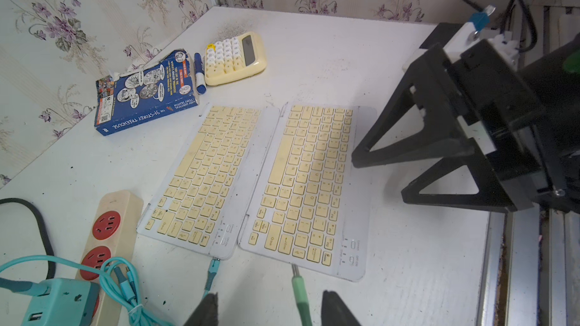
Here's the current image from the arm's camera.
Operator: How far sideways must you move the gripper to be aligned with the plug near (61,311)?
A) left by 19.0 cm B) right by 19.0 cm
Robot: A)
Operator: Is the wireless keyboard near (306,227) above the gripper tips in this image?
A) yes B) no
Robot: A)
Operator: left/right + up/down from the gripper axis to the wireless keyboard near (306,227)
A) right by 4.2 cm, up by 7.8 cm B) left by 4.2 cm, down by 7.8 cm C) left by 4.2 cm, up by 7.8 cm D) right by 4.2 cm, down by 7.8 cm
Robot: D)
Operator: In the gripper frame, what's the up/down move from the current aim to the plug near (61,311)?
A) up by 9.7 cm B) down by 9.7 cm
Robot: B)
